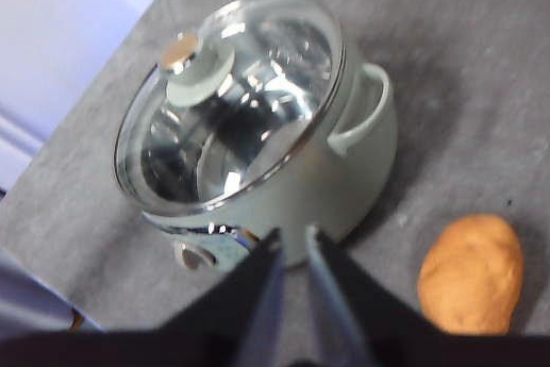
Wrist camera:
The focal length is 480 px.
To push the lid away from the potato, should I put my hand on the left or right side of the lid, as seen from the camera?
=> right
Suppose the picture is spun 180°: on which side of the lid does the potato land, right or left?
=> left
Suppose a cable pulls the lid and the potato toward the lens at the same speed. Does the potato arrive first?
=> yes
